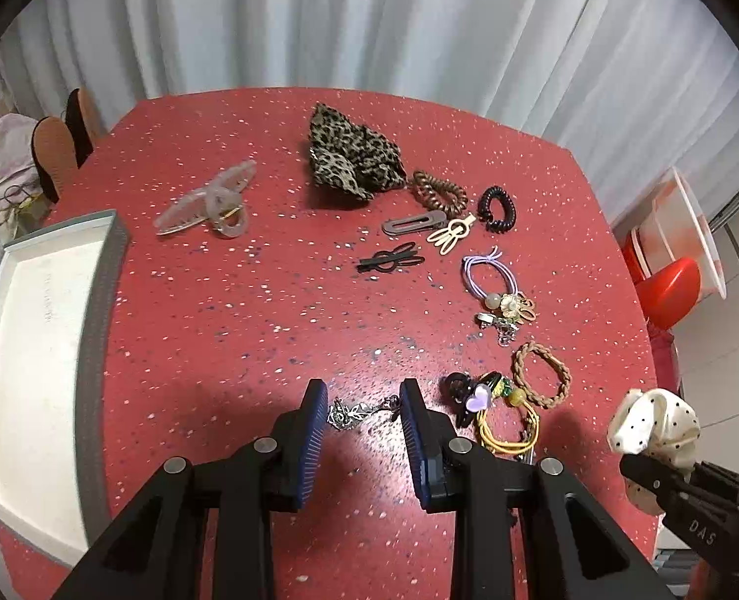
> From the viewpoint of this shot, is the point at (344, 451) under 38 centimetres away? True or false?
true
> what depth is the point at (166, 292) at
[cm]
19.5 centimetres from the camera.
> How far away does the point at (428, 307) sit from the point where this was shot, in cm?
22.4 centimetres from the camera.
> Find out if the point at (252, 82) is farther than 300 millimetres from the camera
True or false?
true
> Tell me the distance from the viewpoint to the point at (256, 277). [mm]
It's about 213 millimetres away.
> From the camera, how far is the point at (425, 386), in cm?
Roughly 19.7 centimetres from the viewpoint.
